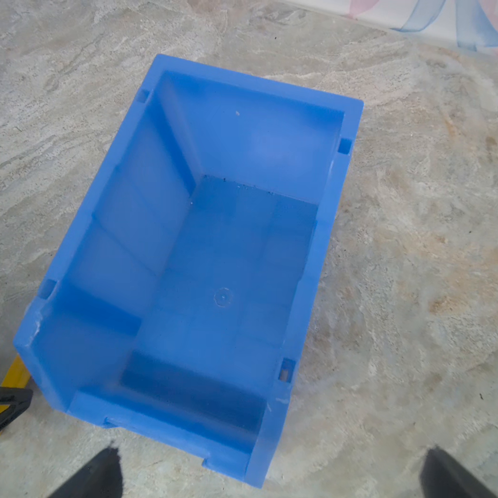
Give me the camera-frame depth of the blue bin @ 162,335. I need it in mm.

284 millimeters

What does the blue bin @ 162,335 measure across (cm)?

15.3 centimeters

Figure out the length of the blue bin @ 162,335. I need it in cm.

24.0 centimeters

